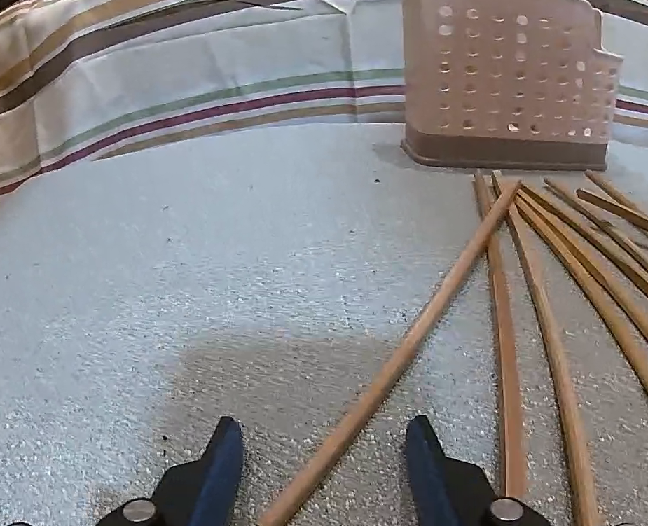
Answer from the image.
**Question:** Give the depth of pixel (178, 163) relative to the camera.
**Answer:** 34.5 cm

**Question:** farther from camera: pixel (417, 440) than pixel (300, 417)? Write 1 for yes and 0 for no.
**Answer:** 0

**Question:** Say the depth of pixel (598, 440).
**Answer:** 11.0 cm

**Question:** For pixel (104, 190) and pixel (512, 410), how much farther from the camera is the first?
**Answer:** 20.0 cm

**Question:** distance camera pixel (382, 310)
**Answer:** 17.1 cm

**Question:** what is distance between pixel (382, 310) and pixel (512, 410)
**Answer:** 6.7 cm

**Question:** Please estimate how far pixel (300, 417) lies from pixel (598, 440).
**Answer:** 9.9 cm

